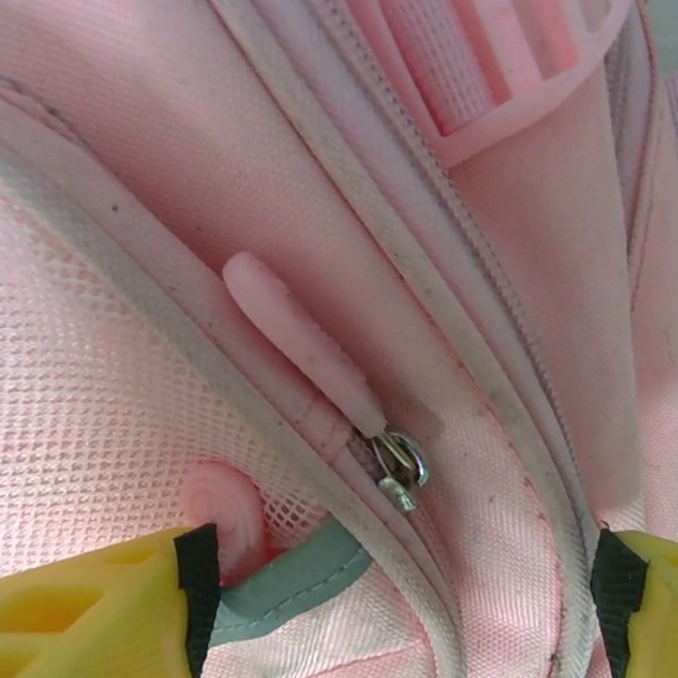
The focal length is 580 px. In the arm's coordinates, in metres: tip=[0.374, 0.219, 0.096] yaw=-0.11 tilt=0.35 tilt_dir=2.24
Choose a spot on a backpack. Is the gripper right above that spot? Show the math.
Backpack: at (321, 278)
Going straight down, the gripper lands at: (409, 557)
Gap right in the image: about -0.015 m
Gap up in the image: about 0.046 m
Image right, in the arm's axes = (cos(yaw), sin(yaw)) = (cos(-0.11), sin(-0.11)) = (0.994, -0.110)
Image up, in the arm's axes = (-sin(yaw), cos(yaw)) = (0.110, 0.994)
Move = gap right * image right + gap up * image up = -0.015 * (0.994, -0.110) + 0.046 * (0.110, 0.994) = (-0.010, 0.047) m
Target = tip + move = (0.374, 0.219) + (-0.010, 0.047) = (0.364, 0.266) m
Length of the move = sqrt((-0.010)^2 + 0.047^2) = 0.048 m
Lined up (within 0.02 m)? 0.048 >= 0.02, so no
